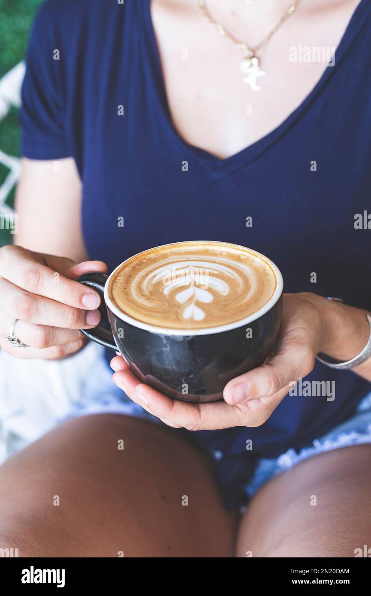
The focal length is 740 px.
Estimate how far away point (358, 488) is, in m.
0.577
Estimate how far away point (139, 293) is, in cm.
48.3
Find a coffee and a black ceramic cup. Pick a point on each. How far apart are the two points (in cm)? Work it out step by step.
Coffee: at (191, 314), depth ≈ 45.5 cm
Black ceramic cup: at (187, 348), depth ≈ 44.0 cm
Offset in the image plane ≈ 2.0 cm
Depth offset = 45.5 − 44.0 = 1.5 cm
Distance = √(offset in the image plane² + depth offset²) = √(2.0² + 1.5²) = 2.5 cm
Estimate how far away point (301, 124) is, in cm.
61.3
